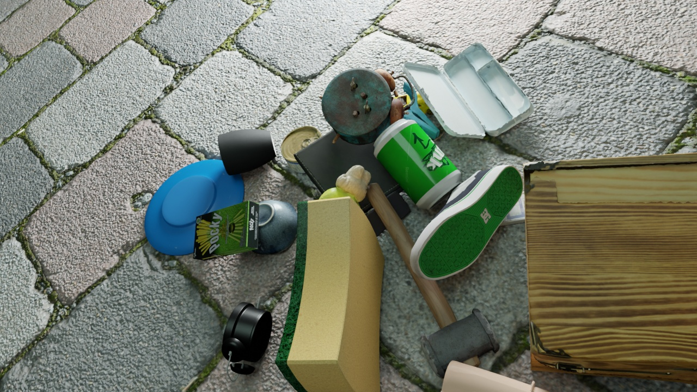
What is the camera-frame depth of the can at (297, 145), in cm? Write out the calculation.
Edge pixels: (311, 126), (290, 170)
Physical size parallel to the image plane ≈ 9.5 cm
Apparent size = √((311 - 290)² + (170 - 126)²) = 49 px
Focal length ≈ 500 px
Distance from the camera = focal length × physical size / apparent size = 500 × 9.5 / 49 = 96.9 cm
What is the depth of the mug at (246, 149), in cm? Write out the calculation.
Edge pixels: (220, 155), (272, 142)
Physical size parallel to the image plane ≈ 10.8 cm
Apparent size = √((272 - 220)² + (155 - 142)²) = 54 px
Distance from the camera = focal length × physical size / apparent size = 500 × 10.8 / 54 = 100.0 cm
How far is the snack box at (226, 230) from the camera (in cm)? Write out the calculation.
Edge pixels: (195, 231), (258, 231)
Physical size parallel to the image plane ≈ 11.2 cm
Apparent size = 258 - 195 = 63 px
Distance from the camera = focal length × physical size / apparent size = 500 × 11.2 / 63 = 88.9 cm
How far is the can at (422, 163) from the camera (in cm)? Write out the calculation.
Edge pixels: (386, 128), (444, 195)
Physical size parallel to the image plane ≈ 14.5 cm
Apparent size = √((444 - 386)² + (195 - 128)²) = 89 px
Distance from the camera = focal length × physical size / apparent size = 500 × 14.5 / 89 = 81.5 cm
